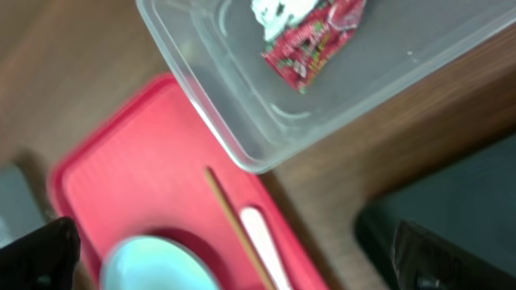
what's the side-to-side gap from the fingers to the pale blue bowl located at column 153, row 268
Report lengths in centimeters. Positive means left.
10.7
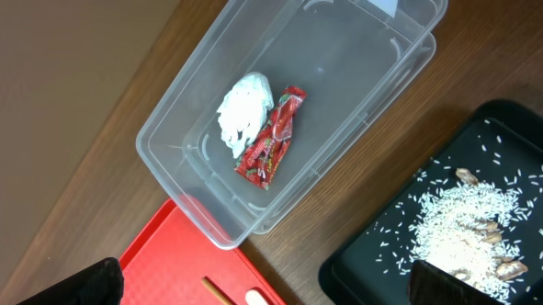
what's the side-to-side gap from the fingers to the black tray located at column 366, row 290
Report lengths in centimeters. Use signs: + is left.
-12.0
